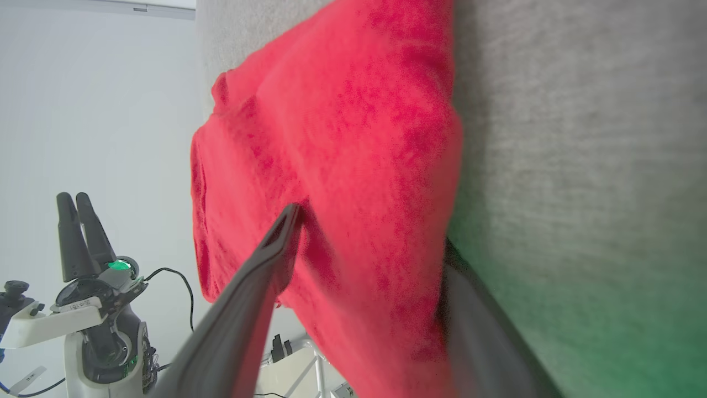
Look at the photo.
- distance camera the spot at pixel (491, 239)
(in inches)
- The depth is 2.9 in.
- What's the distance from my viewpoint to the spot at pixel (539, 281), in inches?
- The camera is 2.6 in from the spot at pixel (539, 281).
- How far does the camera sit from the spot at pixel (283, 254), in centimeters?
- Its depth is about 8.3 cm.
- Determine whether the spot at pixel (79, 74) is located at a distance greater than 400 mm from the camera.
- yep
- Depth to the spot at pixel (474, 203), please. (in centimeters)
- 7.4 cm.
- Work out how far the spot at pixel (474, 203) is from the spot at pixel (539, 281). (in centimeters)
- They're about 2.5 cm apart.
